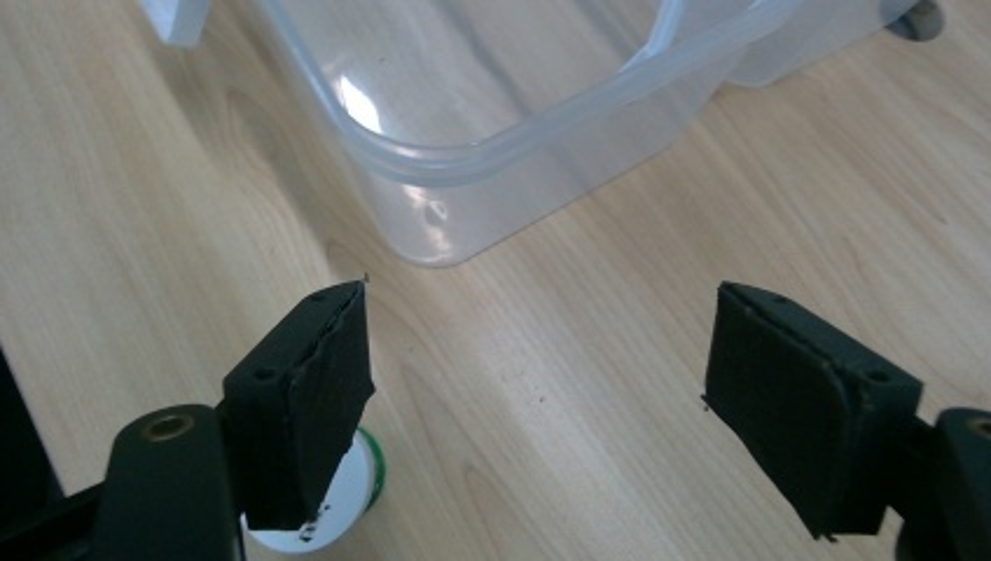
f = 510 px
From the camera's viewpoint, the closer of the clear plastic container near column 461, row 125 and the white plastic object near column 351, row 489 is the white plastic object.
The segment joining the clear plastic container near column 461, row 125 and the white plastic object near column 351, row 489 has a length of 18.0 centimeters.
